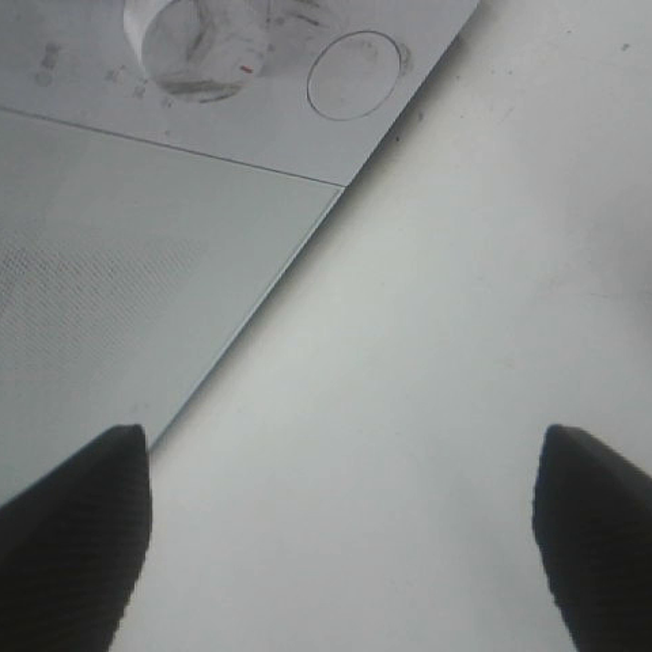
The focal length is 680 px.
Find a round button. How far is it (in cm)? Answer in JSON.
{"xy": [355, 75], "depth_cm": 23.9}
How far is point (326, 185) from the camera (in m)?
0.279
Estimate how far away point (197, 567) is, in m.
0.382
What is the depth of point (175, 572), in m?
0.401
